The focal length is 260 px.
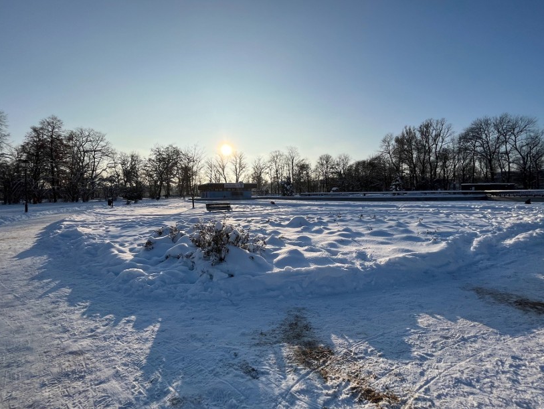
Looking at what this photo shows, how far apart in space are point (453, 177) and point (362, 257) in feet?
196

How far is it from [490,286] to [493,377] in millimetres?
3016

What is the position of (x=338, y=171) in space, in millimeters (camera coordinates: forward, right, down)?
(67795, 17276, -8418)

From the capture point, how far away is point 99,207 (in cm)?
2766

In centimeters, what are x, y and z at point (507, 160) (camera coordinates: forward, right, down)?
(4551, 4082, -763)

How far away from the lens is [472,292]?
452 cm

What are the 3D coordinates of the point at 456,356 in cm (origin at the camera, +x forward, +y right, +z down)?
(277, 193, 159)

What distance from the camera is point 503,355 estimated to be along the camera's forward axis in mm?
2741

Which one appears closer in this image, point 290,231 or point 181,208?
point 290,231

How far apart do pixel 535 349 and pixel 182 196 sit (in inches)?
2794

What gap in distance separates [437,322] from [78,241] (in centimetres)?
953

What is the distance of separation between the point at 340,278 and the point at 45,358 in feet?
14.0

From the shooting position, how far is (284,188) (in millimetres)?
54602

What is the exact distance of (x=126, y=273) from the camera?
5228 millimetres

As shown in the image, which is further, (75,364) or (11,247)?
(11,247)

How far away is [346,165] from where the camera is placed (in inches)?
2843

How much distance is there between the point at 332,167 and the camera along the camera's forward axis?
70.7 m

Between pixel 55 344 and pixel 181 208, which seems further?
pixel 181 208

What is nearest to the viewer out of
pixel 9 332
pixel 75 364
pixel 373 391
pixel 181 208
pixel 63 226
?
pixel 373 391

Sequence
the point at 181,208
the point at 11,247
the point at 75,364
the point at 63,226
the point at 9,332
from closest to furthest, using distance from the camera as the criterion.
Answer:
the point at 75,364 < the point at 9,332 < the point at 11,247 < the point at 63,226 < the point at 181,208

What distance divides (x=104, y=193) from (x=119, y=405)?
216ft

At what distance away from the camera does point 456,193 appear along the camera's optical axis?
30.1 metres

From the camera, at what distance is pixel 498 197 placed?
22.3m
